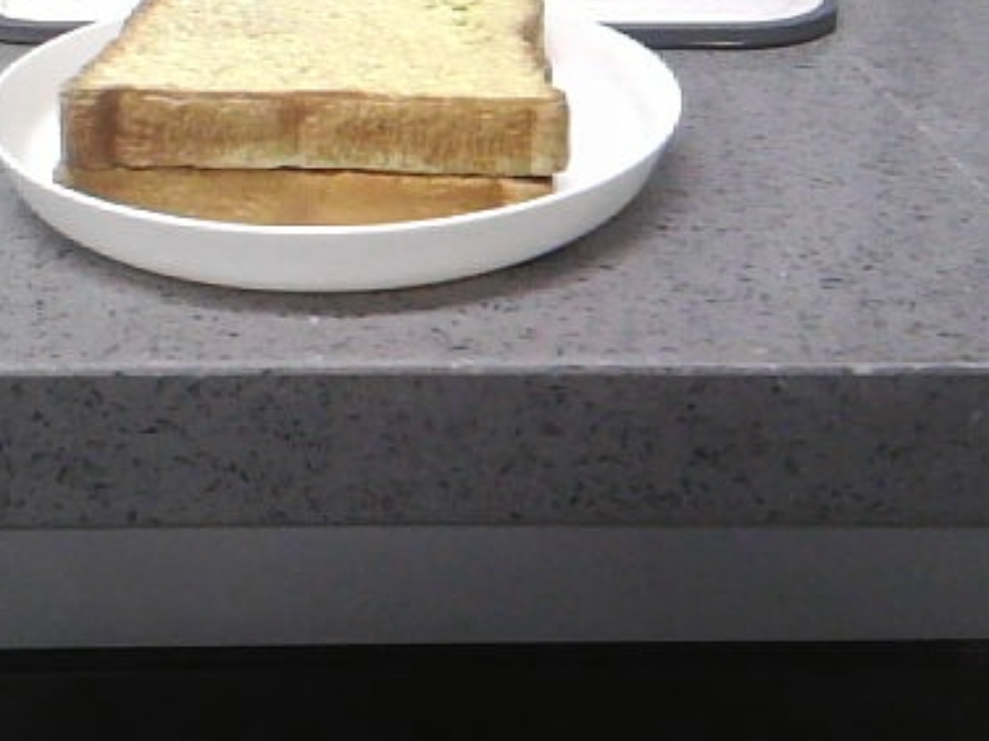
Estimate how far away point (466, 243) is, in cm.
27.4
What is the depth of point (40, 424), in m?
0.263
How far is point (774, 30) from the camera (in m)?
0.442
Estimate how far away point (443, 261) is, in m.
0.275
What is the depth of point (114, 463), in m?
0.267
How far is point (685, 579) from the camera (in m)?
0.306
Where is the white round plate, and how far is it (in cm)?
(622, 106), 37.2 cm
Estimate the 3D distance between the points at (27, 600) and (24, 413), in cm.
6.9
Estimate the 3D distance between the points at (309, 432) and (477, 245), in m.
0.053
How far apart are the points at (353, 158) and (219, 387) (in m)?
0.062
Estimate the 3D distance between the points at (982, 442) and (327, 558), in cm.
14.6
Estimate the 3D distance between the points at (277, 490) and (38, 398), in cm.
5.2
